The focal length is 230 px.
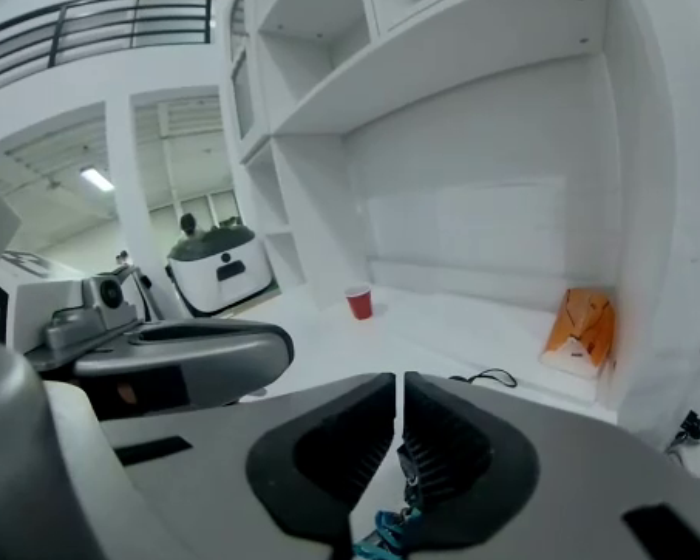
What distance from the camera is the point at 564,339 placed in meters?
0.258

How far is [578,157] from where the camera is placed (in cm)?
26.1

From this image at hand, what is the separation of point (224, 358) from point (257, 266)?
1484 millimetres

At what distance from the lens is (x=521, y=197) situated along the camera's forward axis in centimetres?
38.2

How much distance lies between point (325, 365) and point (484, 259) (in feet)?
1.459

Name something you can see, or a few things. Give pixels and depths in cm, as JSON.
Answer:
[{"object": "orange packet", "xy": [580, 328], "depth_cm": 25.2}]

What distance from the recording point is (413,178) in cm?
57.9

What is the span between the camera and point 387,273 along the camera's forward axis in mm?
799

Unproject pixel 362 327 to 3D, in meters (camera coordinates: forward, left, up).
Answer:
(0.602, -0.030, -0.122)

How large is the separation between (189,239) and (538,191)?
5.371 ft

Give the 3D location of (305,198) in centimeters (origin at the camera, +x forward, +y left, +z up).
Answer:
(67.5, 13.9, 23.8)

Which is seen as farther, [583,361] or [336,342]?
[336,342]

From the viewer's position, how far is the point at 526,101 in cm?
28.9

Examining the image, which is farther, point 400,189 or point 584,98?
point 400,189

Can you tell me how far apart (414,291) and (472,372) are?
1.208 feet

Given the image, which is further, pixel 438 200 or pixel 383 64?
pixel 438 200

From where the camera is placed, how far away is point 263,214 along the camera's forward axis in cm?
88.9

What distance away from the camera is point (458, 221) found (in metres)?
0.525
